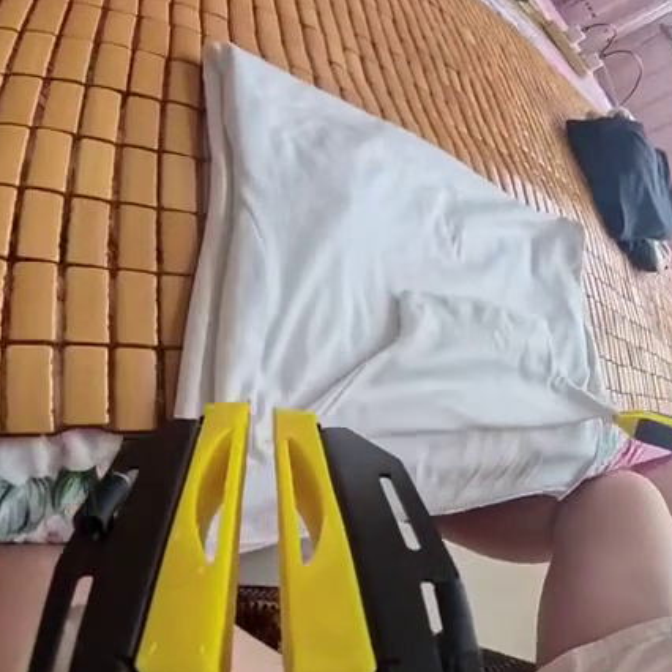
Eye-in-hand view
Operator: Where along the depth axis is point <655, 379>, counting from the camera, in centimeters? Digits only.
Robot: 78.0
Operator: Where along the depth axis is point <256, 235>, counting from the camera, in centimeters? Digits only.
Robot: 25.0
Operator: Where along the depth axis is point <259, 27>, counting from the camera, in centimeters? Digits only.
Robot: 35.2
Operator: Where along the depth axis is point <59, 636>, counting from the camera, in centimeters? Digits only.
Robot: 5.1
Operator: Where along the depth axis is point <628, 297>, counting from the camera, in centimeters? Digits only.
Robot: 76.6
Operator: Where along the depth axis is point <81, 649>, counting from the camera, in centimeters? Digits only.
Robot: 4.9
